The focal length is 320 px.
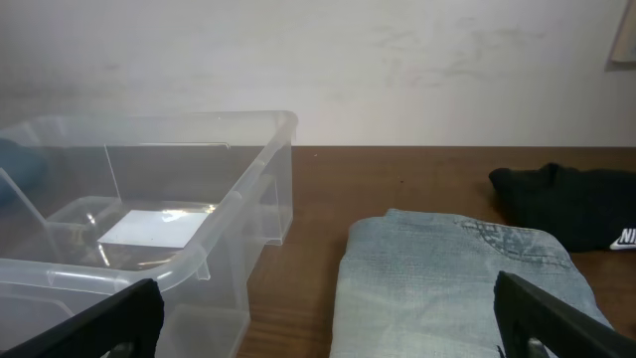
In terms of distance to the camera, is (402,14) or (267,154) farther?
(402,14)

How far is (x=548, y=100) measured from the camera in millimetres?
535

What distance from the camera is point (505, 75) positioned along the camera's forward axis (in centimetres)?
52.7

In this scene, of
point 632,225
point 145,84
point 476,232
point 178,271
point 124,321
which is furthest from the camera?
point 145,84

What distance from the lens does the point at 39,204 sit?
44.7 cm

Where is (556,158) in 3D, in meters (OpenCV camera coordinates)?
(0.400, -0.032, 0.528)

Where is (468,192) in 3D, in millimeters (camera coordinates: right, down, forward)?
(221, 21, 463)

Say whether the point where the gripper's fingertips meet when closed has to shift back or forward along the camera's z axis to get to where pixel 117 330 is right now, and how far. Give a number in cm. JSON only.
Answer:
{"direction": "back", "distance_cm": 1.9}

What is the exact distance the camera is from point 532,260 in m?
0.265

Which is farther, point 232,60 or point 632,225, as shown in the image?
point 232,60

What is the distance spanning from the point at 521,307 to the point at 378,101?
53.5cm

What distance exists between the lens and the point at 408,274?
26.8cm

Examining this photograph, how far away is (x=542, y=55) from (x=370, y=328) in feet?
1.694

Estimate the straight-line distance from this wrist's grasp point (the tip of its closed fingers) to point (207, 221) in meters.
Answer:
0.138

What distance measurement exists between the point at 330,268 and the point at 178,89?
0.492m

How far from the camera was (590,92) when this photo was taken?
51.8cm

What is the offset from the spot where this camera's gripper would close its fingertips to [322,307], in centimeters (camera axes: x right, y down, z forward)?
(0.7, 8.8, 21.1)

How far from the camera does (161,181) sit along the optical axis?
1.542 feet

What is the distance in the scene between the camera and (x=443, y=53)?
527 millimetres

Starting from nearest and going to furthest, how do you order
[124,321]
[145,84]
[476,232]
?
[124,321] < [476,232] < [145,84]

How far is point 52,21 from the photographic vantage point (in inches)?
24.33

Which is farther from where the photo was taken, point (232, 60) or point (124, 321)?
point (232, 60)

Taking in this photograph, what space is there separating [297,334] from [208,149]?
26.5 centimetres

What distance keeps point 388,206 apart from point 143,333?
0.389m

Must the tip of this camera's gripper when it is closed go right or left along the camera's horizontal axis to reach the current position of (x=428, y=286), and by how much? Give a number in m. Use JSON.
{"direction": "right", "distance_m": 0.092}

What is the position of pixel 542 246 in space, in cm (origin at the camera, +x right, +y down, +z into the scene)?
(19.4, 5.8, 27.3)
